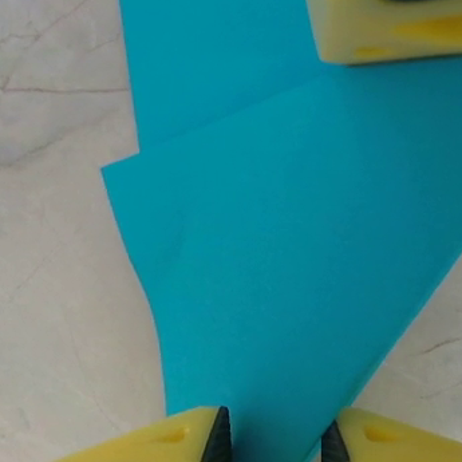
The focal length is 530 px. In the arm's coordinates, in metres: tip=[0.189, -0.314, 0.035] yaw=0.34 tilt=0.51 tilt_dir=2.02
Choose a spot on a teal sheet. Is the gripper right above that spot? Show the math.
Teal sheet: pixel (346, 248)
Spot straight below the gripper: (278, 418)
Error right in the image ≈ 0.014 m
Error up in the image ≈ 0.033 m
Image right, in the arm's axes = (cos(yaw), sin(yaw)) = (cos(0.34), sin(0.34)) = (0.943, 0.333)
Image up, in the arm's axes = (-sin(yaw), cos(yaw)) = (-0.333, 0.943)
Move = error right × image right + error up × image up = 0.014 × (0.943, 0.333) + 0.033 × (-0.333, 0.943) = (0.002, 0.036) m
Target = tip + move = (0.189, -0.314) + (0.002, 0.036) = (0.191, -0.278) m
Length of the move = √(0.002² + 0.036²) = 0.036 m
Lined up (within 0.02 m)? 0.036 ≥ 0.02, so no
